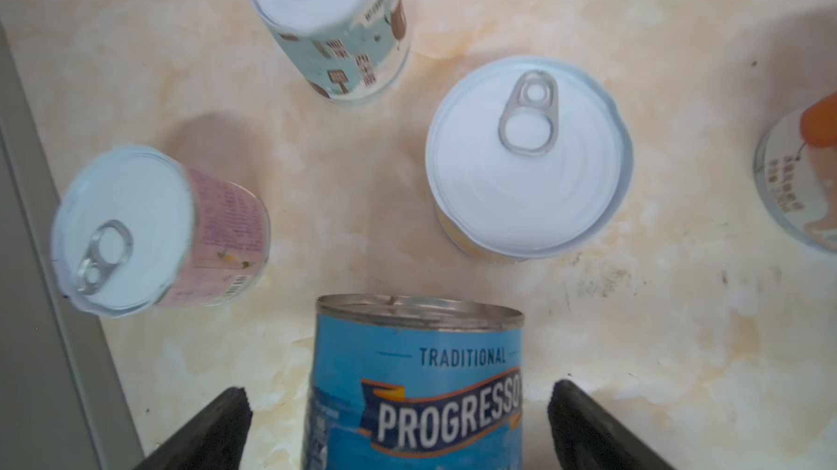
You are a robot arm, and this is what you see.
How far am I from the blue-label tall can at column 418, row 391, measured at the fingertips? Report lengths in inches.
Around 0.3 inches, I'd say.

